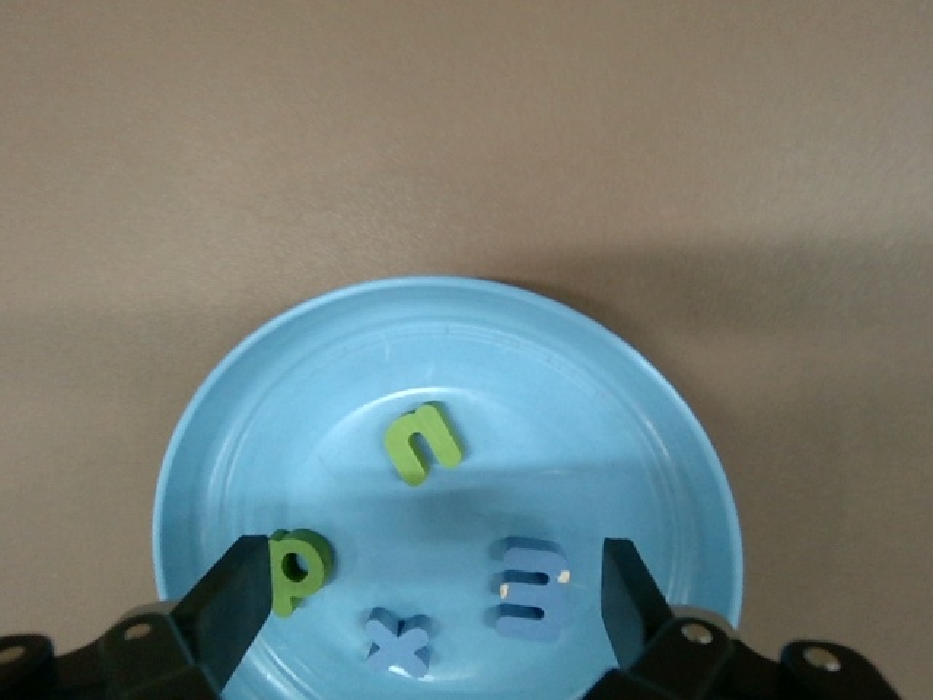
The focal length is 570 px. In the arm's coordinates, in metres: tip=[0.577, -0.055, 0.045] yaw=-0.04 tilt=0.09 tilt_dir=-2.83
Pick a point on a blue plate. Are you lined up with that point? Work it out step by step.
Blue plate: at (585, 451)
Where the gripper would land: (453, 511)
Gap right in the image: about 0.048 m
Gap up in the image: about 0.024 m
Image right, in the arm's axes = (cos(yaw), sin(yaw)) = (cos(-0.04), sin(-0.04)) = (0.999, -0.040)
Image up, in the arm's axes = (-sin(yaw), cos(yaw)) = (0.040, 0.999)
Move = gap right * image right + gap up * image up = 0.048 * (0.999, -0.040) + 0.024 * (0.040, 0.999) = (0.049, 0.022) m
Target = tip + move = (0.577, -0.055) + (0.049, 0.022) = (0.626, -0.033) m
Length of the move = sqrt(0.049^2 + 0.022^2) = 0.054 m
Lined up (within 0.02 m)? 0.054 >= 0.02, so no
